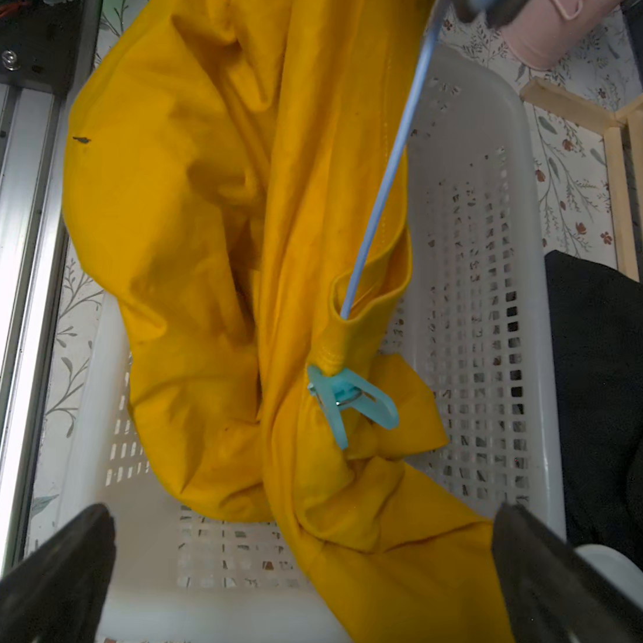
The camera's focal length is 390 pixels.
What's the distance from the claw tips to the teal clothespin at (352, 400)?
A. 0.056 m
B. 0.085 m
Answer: B
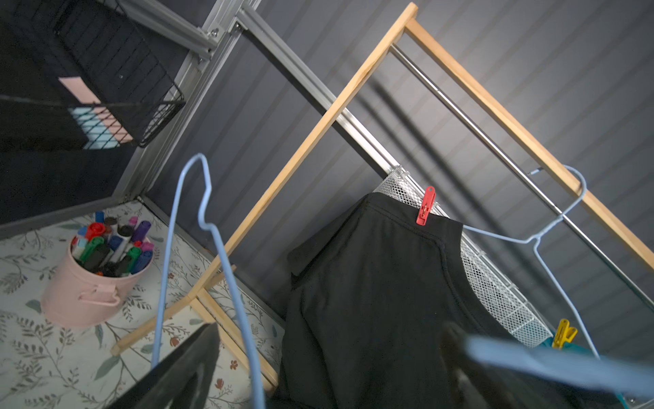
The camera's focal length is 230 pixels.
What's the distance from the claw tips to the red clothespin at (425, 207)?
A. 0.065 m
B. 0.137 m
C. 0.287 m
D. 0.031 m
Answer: C
